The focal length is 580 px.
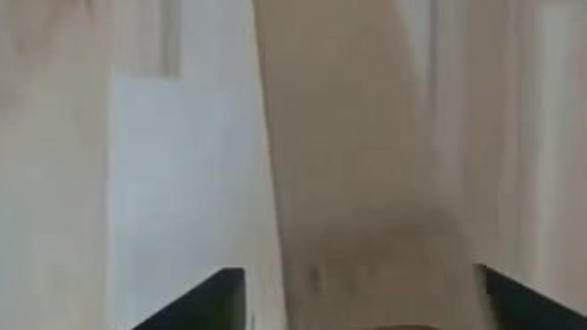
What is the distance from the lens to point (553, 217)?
0.17 meters

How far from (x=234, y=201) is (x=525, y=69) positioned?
96 millimetres

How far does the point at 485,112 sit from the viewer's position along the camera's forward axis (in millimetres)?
175

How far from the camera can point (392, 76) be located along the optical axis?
17.5cm

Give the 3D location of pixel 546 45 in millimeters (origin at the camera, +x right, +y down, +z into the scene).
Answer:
(77, -36, 176)

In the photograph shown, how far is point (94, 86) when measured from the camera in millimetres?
173

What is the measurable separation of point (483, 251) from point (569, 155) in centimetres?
4.0

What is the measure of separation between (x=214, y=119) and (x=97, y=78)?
1.43 inches

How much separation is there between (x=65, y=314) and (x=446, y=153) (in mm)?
123

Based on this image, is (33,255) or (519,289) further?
(33,255)

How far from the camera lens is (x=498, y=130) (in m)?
0.17

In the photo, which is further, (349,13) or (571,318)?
(349,13)

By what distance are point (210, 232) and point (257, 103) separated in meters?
0.04

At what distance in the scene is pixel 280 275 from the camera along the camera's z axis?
0.564 ft

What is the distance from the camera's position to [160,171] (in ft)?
0.57

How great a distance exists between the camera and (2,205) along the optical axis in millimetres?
171

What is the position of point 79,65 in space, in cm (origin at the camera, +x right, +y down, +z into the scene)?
(-6.3, -2.9, 17.3)

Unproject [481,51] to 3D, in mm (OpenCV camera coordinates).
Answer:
(57, -34, 176)

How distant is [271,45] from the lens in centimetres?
17.4

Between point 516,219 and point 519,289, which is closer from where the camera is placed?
point 519,289
